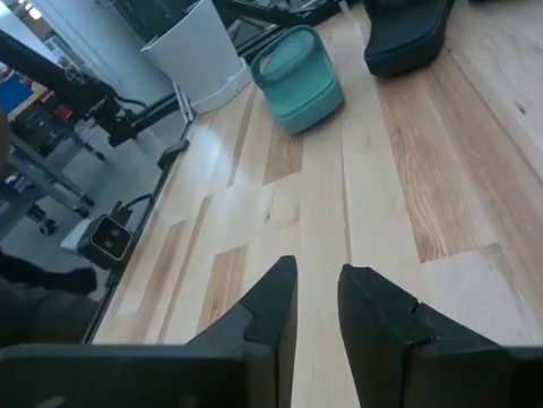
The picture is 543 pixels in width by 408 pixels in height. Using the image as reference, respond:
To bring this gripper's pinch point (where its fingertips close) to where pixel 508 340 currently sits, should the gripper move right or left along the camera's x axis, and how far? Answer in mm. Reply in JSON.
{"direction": "right", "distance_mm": 97}

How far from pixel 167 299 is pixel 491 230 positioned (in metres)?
0.268

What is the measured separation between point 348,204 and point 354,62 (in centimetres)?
24.8

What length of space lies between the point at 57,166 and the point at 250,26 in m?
3.252

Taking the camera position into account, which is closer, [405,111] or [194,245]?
[405,111]

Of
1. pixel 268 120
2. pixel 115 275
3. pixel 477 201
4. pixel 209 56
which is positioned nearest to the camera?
pixel 477 201

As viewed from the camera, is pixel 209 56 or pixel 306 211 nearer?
pixel 306 211

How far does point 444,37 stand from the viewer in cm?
36.6

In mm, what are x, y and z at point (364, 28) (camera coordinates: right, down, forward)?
(132, -248, 515)

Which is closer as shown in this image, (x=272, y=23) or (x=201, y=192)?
(x=201, y=192)

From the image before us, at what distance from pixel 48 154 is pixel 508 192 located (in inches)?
151.43

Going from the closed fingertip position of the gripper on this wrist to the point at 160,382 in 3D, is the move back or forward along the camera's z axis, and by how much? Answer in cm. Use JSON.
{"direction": "back", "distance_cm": 7.2}

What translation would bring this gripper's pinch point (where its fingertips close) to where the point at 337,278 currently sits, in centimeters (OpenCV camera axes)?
(3.1, 3.1, 13.8)

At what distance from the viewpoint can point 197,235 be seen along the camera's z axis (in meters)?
0.387

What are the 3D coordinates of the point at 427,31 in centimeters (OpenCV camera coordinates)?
(15.1, -16.7, 35.0)

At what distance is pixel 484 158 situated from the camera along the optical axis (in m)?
0.245

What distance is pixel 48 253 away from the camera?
115.15 inches

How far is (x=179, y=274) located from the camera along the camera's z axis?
1.168ft

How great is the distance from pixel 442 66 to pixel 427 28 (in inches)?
1.64

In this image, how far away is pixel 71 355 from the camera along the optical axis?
0.036 meters

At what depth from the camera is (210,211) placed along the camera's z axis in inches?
16.02

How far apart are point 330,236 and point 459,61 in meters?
0.213

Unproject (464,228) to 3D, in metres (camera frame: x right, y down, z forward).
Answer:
(0.117, 0.015, 0.219)

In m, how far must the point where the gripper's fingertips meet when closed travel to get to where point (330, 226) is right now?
0.179

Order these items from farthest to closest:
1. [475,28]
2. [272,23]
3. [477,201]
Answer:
[272,23]
[475,28]
[477,201]

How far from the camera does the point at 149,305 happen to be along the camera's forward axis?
0.348 metres

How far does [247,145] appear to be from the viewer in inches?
18.44
